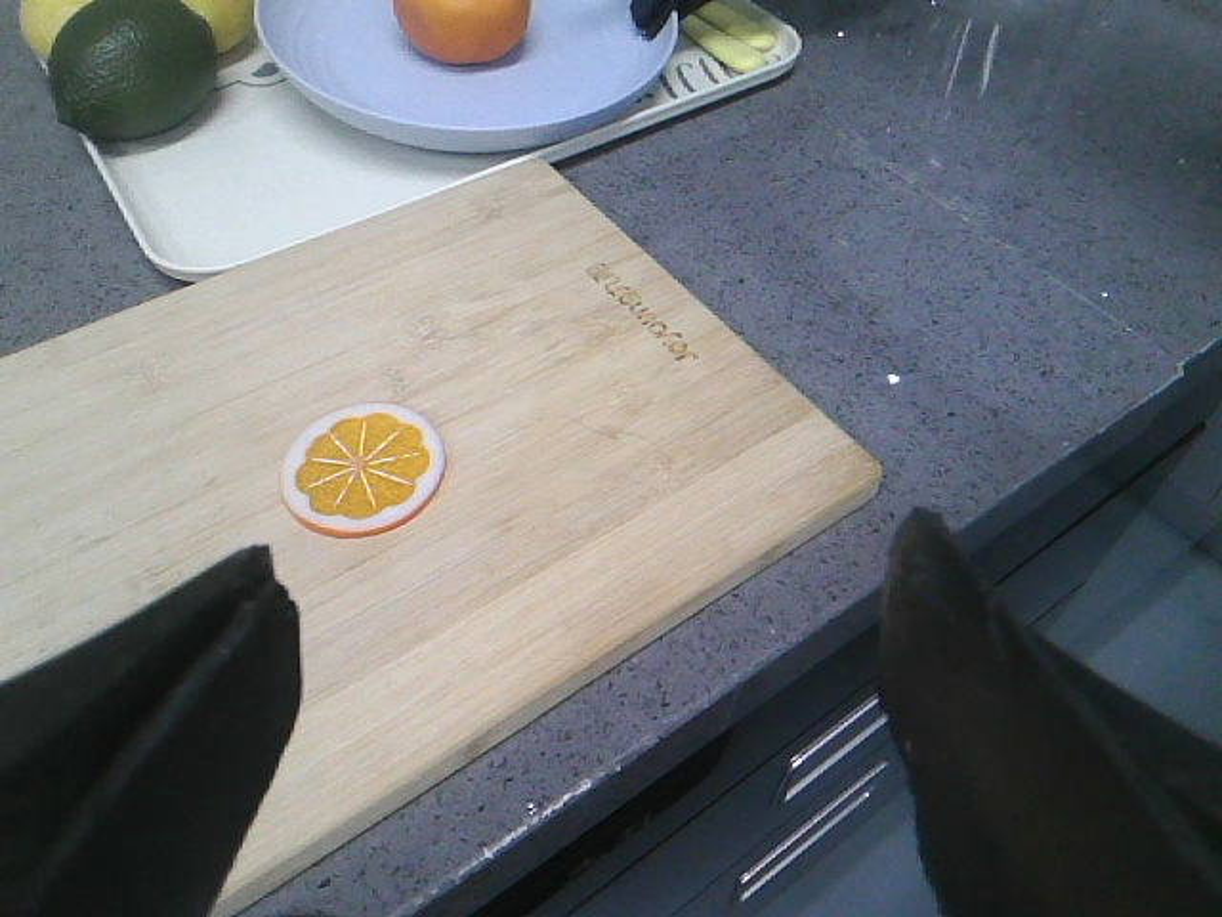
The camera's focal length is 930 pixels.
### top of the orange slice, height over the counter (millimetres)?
16 mm

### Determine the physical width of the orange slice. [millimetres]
57 mm

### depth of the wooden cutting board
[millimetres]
347 mm

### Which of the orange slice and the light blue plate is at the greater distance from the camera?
The light blue plate

